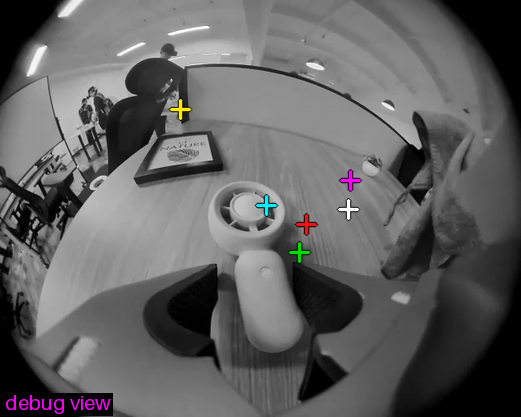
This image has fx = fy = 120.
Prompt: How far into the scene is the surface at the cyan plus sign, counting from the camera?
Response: 10.4 cm

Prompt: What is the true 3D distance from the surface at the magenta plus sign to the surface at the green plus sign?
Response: 28.7 cm

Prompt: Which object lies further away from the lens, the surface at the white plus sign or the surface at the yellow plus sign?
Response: the surface at the yellow plus sign

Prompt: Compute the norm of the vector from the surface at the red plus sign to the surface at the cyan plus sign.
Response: 8.8 cm

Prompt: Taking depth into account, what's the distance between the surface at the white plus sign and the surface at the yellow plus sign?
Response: 74.4 cm

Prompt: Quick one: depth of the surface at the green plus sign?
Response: 13.3 cm

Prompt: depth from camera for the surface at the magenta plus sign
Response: 28.8 cm

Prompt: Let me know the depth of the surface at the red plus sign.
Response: 16.3 cm

